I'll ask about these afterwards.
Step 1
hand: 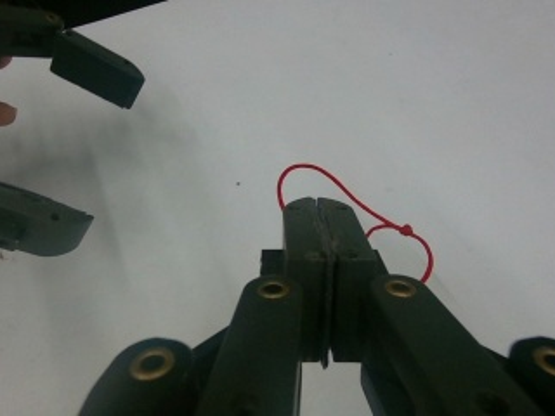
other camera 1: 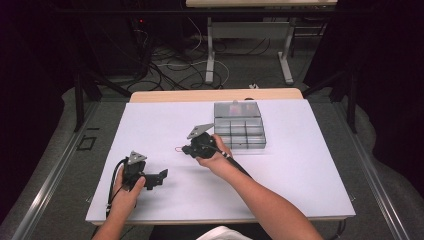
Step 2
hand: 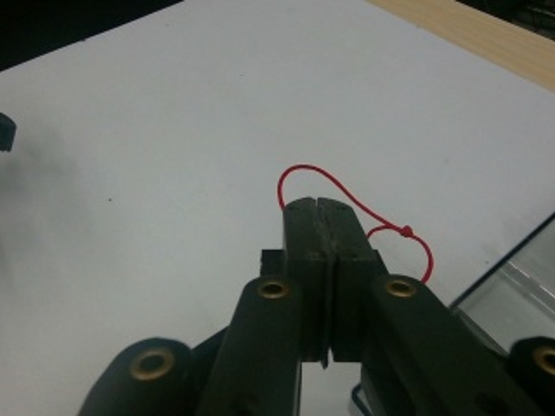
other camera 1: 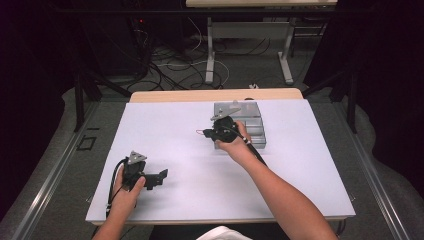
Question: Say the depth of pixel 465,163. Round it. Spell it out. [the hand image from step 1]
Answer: Twenty centimetres.

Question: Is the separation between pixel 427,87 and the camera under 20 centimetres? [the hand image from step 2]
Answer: No.

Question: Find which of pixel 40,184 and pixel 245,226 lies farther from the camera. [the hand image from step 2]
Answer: Pixel 40,184.

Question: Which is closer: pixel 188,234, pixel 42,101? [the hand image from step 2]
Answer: Pixel 188,234.

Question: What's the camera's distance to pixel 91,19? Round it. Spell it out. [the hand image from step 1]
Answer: Thirty-one centimetres.

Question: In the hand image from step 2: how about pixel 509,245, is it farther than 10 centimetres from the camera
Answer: Yes.

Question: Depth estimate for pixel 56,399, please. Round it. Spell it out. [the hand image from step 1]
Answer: Fifteen centimetres.

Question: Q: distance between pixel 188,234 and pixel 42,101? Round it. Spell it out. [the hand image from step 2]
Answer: Twenty centimetres.

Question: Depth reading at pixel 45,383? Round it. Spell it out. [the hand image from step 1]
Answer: Fifteen centimetres.

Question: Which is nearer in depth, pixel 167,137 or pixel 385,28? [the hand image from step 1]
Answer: Pixel 167,137.

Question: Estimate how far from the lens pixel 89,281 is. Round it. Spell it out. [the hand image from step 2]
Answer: Twenty-one centimetres.

